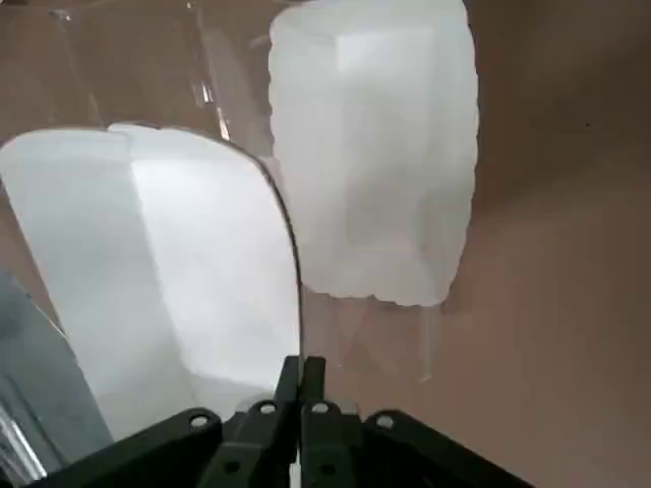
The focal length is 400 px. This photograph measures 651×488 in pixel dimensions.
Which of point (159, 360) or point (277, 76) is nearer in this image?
point (277, 76)

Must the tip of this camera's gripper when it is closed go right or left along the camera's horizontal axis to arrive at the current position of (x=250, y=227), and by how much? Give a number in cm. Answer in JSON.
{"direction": "left", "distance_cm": 2.4}

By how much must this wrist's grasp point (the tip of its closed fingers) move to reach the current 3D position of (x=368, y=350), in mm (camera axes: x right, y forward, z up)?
(47, 215, -44)

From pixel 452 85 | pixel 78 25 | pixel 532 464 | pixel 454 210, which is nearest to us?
pixel 452 85

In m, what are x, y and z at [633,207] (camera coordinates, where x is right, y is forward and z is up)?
(0.191, 0.245, 0.026)

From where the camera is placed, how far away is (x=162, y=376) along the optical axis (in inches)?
8.67

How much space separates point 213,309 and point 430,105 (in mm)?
140

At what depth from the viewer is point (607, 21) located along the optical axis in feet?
0.70

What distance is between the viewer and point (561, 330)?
295mm

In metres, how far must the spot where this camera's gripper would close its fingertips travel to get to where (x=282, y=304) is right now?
0.04

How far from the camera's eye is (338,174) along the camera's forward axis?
195mm

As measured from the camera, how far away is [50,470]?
0.66 metres

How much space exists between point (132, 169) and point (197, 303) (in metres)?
0.07

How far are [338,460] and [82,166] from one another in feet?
0.54

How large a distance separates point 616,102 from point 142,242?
27.2 cm

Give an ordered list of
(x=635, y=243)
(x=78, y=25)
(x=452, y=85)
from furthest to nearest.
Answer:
(x=78, y=25), (x=635, y=243), (x=452, y=85)

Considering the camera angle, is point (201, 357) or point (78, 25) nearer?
point (201, 357)

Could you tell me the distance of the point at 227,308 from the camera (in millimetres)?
196

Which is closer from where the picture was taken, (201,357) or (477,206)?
(201,357)

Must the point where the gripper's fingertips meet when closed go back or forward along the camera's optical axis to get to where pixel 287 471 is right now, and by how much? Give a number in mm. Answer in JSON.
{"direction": "back", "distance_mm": 40}

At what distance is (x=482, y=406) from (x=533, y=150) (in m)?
0.23

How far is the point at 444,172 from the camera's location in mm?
173

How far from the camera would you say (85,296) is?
7.87 inches

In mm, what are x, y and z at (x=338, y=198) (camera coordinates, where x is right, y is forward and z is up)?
(6, 201, 26)

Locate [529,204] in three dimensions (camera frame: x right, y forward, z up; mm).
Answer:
(137, 266, 30)

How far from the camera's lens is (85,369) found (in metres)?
0.21

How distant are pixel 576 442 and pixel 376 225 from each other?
0.951 feet
